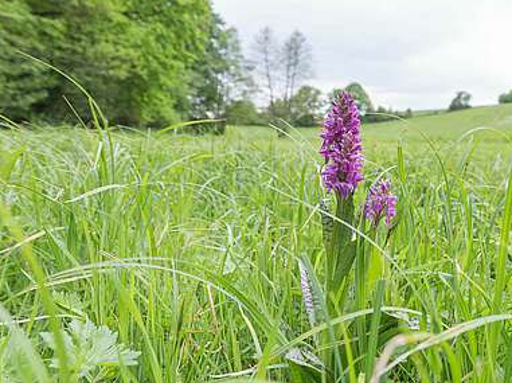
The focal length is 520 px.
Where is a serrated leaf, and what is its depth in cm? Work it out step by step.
Position in the image: (90, 347)
Edge pixels: (40, 336), (139, 355)
Size in the image = √((139 - 40)² + (355 - 336)²) = 101 px
True size ≈ 8.0 cm
Distance = focal length × true size / size in the image = 520 × 8.0 / 101 = 41.2 cm
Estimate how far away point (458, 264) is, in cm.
44.0
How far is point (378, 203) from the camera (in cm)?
42.9
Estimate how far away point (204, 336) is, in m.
0.434
